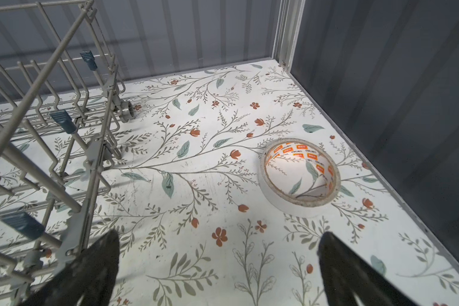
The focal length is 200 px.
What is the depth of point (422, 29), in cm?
22.1
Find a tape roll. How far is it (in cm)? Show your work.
Location: (298, 176)
Opposite edges: (279, 209), (316, 146)
Size in pixels = √((316 − 279)² + (209 − 146)²) = 73 px
True size ≈ 9.2 cm
Depth = focal length × true size / size in pixels = 200 × 9.2 / 73 = 25.2 cm
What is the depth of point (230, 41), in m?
0.46
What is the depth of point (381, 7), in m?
0.26
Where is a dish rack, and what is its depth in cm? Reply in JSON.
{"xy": [15, 125], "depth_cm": 10.5}
